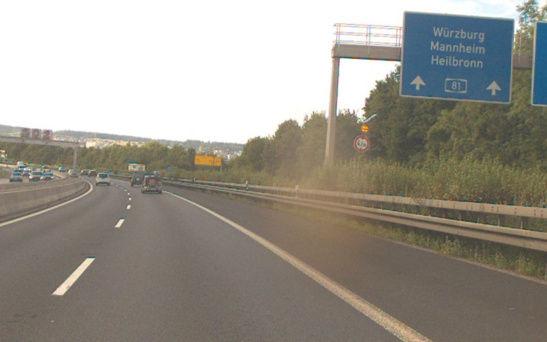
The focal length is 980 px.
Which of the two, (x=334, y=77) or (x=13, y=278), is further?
(x=334, y=77)

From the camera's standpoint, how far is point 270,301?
40.6 ft

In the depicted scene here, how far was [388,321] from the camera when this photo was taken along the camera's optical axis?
1084 centimetres

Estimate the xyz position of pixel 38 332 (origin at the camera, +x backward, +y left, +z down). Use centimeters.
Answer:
(-965, 235, 154)

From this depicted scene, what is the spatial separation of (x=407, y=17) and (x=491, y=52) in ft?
14.6

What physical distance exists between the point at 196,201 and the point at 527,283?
4574 cm

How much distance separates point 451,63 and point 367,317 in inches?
1529

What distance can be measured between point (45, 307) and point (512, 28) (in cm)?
4098

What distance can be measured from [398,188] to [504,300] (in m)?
19.8

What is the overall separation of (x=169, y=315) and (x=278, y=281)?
13.1 feet

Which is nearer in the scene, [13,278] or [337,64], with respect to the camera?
[13,278]

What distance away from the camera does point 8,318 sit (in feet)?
34.6

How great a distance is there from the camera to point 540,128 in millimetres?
67921

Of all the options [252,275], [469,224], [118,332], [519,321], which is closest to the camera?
[118,332]

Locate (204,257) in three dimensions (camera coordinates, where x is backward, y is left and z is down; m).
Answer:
(-19.07, 1.36, 1.61)

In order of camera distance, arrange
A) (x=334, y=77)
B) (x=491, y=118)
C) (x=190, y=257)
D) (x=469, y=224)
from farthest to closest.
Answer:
(x=491, y=118) > (x=334, y=77) > (x=469, y=224) > (x=190, y=257)

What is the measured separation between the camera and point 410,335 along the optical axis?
32.6ft

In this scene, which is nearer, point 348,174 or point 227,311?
point 227,311

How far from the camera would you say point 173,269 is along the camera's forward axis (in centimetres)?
1668

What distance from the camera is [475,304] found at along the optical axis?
12.5m

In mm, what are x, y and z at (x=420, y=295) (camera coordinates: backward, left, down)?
(-13303, -1981, 1601)

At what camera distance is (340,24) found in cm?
4842

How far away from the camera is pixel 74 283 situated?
14.1 meters
